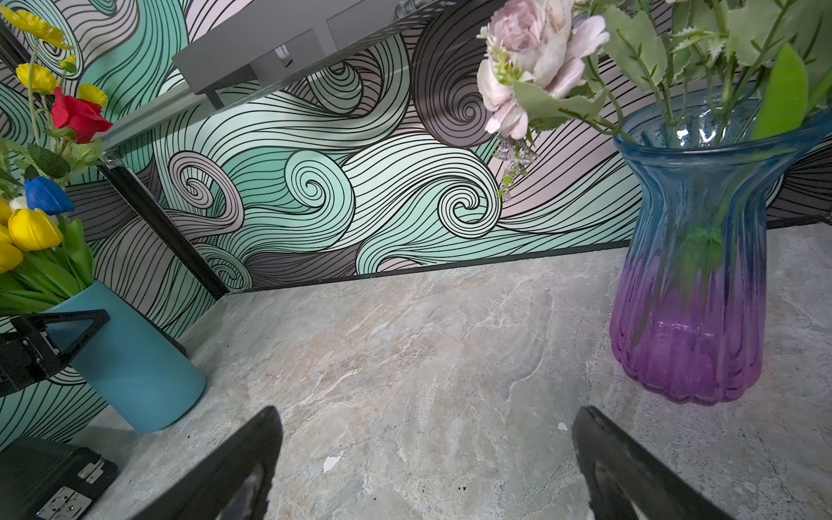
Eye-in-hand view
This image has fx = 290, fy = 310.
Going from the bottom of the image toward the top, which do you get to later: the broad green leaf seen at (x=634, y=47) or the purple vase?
The broad green leaf
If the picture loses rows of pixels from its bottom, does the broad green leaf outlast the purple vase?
Yes
